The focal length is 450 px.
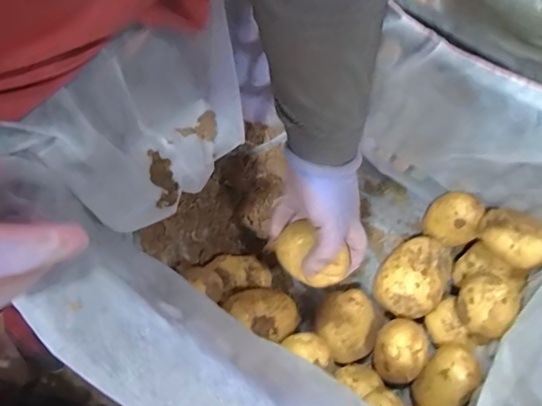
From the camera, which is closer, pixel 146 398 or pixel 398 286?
pixel 146 398

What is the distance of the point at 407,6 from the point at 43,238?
1.078 feet

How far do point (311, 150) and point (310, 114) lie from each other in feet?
0.145

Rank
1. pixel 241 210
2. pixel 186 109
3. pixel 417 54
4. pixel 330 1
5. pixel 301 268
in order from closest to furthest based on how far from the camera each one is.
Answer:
1. pixel 330 1
2. pixel 417 54
3. pixel 301 268
4. pixel 186 109
5. pixel 241 210

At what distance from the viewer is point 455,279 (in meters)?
0.539

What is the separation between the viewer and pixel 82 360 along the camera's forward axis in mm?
298

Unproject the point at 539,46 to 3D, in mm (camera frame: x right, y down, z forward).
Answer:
(274, -160, 464)

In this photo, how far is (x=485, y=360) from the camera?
49.8cm

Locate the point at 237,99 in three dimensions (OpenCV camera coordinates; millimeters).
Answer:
(-38, -117, 506)

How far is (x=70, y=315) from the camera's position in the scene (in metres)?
0.298

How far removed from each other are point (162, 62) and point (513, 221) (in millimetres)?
397

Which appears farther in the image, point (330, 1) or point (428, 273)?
point (428, 273)

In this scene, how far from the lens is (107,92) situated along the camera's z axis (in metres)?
0.401

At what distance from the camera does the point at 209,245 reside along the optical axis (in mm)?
567

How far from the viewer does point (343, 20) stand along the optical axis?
0.298 metres

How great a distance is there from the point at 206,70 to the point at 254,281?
241 millimetres

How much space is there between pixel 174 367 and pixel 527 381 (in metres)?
0.277

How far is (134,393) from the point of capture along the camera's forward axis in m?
0.290

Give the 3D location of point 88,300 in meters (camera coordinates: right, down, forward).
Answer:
(-0.120, 0.064, 0.296)

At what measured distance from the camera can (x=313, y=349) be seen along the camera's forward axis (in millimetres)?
479

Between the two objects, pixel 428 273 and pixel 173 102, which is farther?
pixel 428 273

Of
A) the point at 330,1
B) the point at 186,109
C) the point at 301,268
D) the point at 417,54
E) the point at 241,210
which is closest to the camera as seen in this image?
the point at 330,1

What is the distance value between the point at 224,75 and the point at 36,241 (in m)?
0.330
